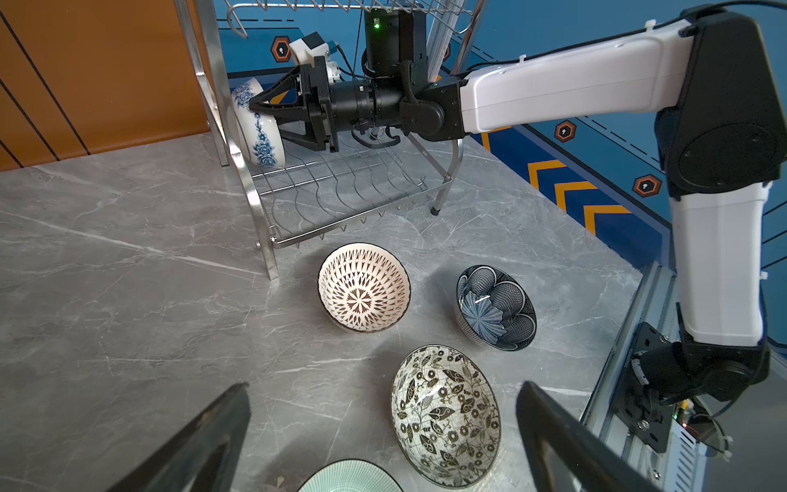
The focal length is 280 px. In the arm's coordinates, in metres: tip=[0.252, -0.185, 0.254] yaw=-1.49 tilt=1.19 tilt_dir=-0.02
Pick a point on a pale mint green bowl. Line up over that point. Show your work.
Pale mint green bowl: at (348, 475)
Spot straight below the gripper: (326, 459)
Offset right in the image: about 0.017 m
Offset up in the image: about -0.012 m
Image right, in the arm's axes = (cos(yaw), sin(yaw)) = (cos(-1.49), sin(-1.49)) = (0.081, -0.997)
Image up, in the arm's axes = (-sin(yaw), cos(yaw)) = (0.997, 0.081)
Move = offset right * image right + offset up * image up = 0.017 * (0.081, -0.997) + (-0.012) * (0.997, 0.081) = (-0.011, -0.018) m
Goal = tip + move = (0.252, -0.185) + (-0.011, -0.018) = (0.241, -0.203) m
Length of the move = sqrt((-0.011)^2 + (-0.018)^2) = 0.021 m
Lined up before moving (within 0.02 m)? 0.021 >= 0.02, so no
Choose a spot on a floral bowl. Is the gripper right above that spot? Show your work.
Floral bowl: at (444, 404)
Spot straight below the gripper: (326, 459)
Offset right in the image: about 0.127 m
Offset up in the image: about 0.051 m
Image right, in the arm's axes = (cos(yaw), sin(yaw)) = (cos(-1.49), sin(-1.49)) = (0.081, -0.997)
Image up, in the arm's axes = (-sin(yaw), cos(yaw)) = (0.997, 0.081)
Move = offset right * image right + offset up * image up = 0.127 * (0.081, -0.997) + 0.051 * (0.997, 0.081) = (0.061, -0.122) m
Goal = tip + move = (0.252, -0.185) + (0.061, -0.122) = (0.313, -0.307) m
Length of the move = sqrt(0.061^2 + (-0.122)^2) = 0.136 m
Lined up (within 0.02 m)? 0.136 >= 0.02, so no
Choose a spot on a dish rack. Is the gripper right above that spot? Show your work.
Dish rack: at (326, 190)
Spot straight below the gripper: (326, 459)
Offset right in the image: about -0.051 m
Offset up in the image: about 0.362 m
Image right, in the arm's axes = (cos(yaw), sin(yaw)) = (cos(-1.49), sin(-1.49)) = (0.081, -0.997)
Image up, in the arm's axes = (-sin(yaw), cos(yaw)) = (0.997, 0.081)
Move = offset right * image right + offset up * image up = -0.051 * (0.081, -0.997) + 0.362 * (0.997, 0.081) = (0.357, 0.080) m
Goal = tip + move = (0.252, -0.185) + (0.357, 0.080) = (0.609, -0.105) m
Length of the move = sqrt(0.357^2 + 0.080^2) = 0.366 m
Lined up (within 0.02 m)? 0.366 >= 0.02, so no
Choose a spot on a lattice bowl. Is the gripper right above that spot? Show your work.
Lattice bowl: at (365, 281)
Spot straight below the gripper: (326, 459)
Offset right in the image: about 0.025 m
Offset up in the image: about 0.187 m
Image right, in the arm's axes = (cos(yaw), sin(yaw)) = (cos(-1.49), sin(-1.49)) = (0.081, -0.997)
Image up, in the arm's axes = (-sin(yaw), cos(yaw)) = (0.997, 0.081)
Move = offset right * image right + offset up * image up = 0.025 * (0.081, -0.997) + 0.187 * (0.997, 0.081) = (0.188, -0.010) m
Goal = tip + move = (0.252, -0.185) + (0.188, -0.010) = (0.440, -0.195) m
Length of the move = sqrt(0.188^2 + (-0.010)^2) = 0.188 m
Lined up (within 0.02 m)? 0.188 >= 0.02, so no
